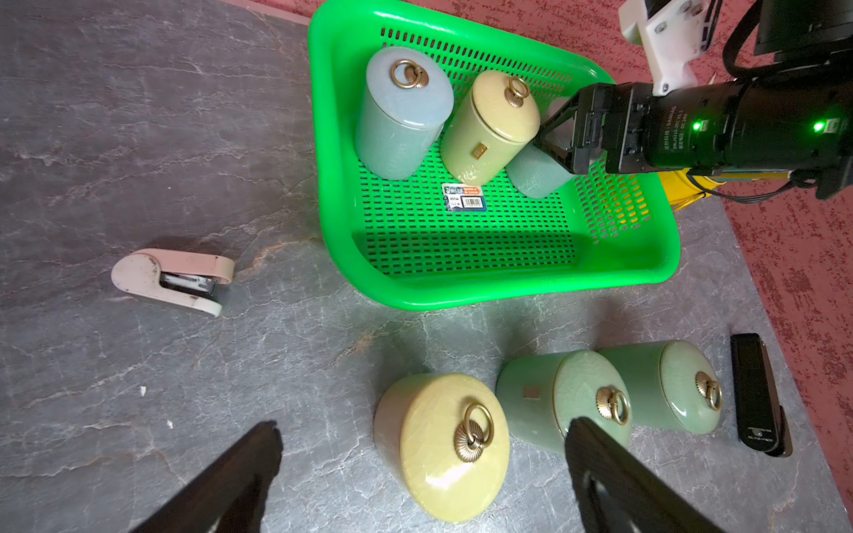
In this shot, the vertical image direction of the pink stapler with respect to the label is down.
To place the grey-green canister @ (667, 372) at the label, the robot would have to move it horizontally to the left in the image.
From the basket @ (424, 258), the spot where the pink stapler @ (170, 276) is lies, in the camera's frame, 18.5 cm to the left, 1.4 cm down and 9.8 cm back.
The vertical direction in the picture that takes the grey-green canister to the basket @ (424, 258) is up.
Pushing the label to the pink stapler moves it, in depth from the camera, closer
